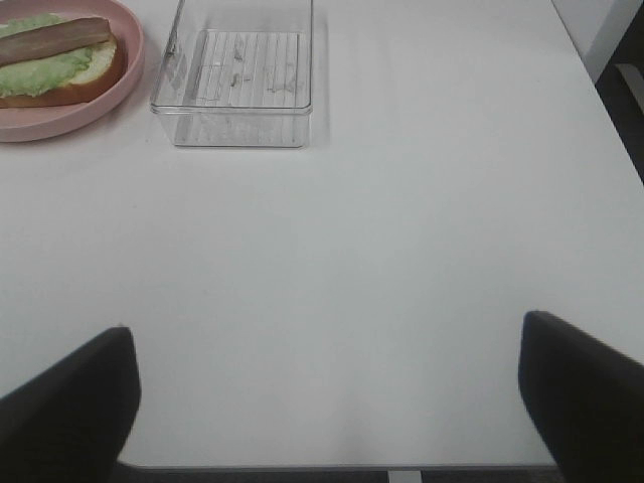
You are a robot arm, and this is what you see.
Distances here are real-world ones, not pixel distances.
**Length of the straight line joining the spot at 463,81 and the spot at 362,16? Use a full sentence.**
The estimated distance from the spot at 362,16 to the spot at 463,81 is 14 cm.

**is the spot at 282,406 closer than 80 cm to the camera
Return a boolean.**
true

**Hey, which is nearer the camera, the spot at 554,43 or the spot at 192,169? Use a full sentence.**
Of the two, the spot at 554,43 and the spot at 192,169, the one nearest the camera is the spot at 192,169.

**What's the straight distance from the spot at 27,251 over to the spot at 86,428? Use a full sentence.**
The real-world distance between the spot at 27,251 and the spot at 86,428 is approximately 34 cm.

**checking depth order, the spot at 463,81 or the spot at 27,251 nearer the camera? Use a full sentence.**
In this photo, of the spot at 463,81 and the spot at 27,251, the one closer to the camera is the spot at 27,251.

